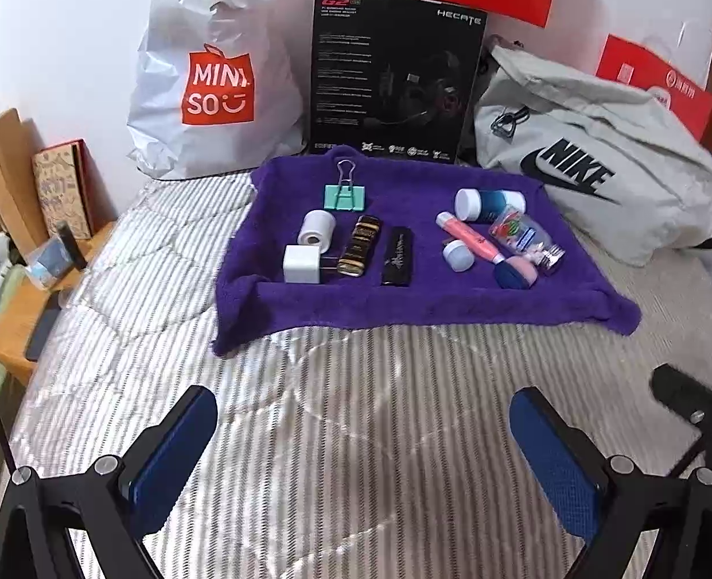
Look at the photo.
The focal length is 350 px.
From where this photo was taken, how far away is the surface at (615, 403)?
=> 229 millimetres
Depth of the gold-black tube from the viewer?
=> 312 millimetres
Where along the depth axis is the surface at (349, 199), counting from the camera?
=> 364 millimetres
Is the surface at (242, 4) or the white Miniso bag the nearer one?
=> the surface at (242, 4)
